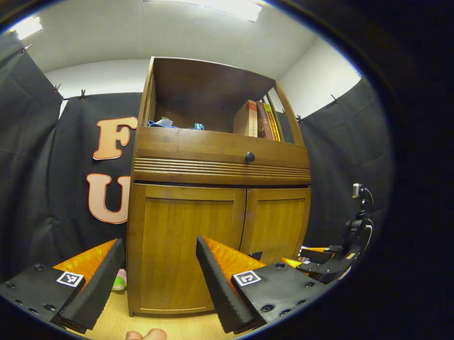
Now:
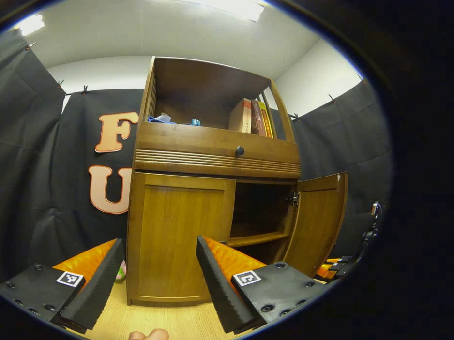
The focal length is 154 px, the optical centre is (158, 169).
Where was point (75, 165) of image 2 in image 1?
[73, 172]
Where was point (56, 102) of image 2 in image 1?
[53, 107]
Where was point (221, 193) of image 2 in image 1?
[231, 205]
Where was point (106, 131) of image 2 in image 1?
[104, 137]
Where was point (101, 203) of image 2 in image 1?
[100, 212]
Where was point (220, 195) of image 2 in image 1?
[230, 206]
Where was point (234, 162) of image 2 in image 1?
[243, 169]
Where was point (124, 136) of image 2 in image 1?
[123, 142]
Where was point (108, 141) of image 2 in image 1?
[107, 148]
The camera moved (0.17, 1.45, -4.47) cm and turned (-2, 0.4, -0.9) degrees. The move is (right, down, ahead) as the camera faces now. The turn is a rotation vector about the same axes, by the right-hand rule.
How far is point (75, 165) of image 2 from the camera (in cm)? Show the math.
In image 1: (73, 172)
Lens distortion: too large to triangulate
Depth ≈ 90.9 cm
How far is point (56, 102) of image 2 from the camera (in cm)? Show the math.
In image 1: (53, 107)
Lens distortion: too large to triangulate
Depth ≈ 89.0 cm
